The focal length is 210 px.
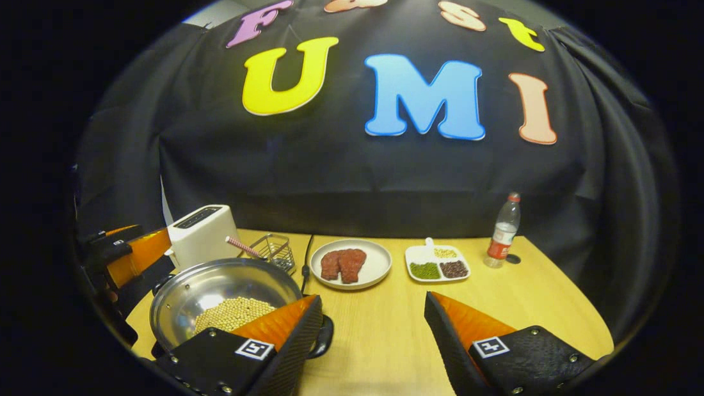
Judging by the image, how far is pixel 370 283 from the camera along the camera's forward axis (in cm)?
40.7

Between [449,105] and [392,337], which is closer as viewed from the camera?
[392,337]

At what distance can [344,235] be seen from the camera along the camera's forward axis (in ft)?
2.202

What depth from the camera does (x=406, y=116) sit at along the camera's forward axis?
523 millimetres

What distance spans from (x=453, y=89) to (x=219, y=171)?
86.8cm

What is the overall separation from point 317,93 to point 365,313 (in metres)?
0.656

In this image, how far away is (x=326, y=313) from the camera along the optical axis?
1.143ft

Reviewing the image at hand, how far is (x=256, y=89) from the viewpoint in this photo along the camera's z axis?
55.3cm

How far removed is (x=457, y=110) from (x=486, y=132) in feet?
0.369

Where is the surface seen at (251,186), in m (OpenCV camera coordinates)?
(-0.366, -0.053, 0.682)

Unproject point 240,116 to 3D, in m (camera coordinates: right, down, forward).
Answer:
(-0.401, -0.332, 0.599)

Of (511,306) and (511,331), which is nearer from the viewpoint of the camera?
(511,331)

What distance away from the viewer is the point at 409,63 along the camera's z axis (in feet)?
1.532

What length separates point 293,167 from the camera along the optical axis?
626 mm

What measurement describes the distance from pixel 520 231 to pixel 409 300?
1.730 ft

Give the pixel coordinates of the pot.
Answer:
(226, 292)

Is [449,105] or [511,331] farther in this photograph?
[449,105]

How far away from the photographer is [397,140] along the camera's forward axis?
548 mm
